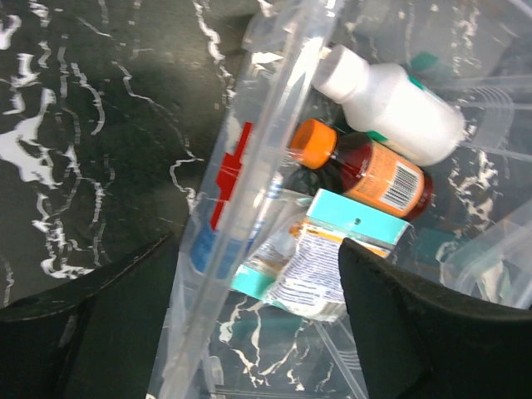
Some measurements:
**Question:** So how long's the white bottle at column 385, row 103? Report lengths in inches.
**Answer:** Roughly 4.1 in.

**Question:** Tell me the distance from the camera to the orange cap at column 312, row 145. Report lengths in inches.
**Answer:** 7.8 in, roughly.

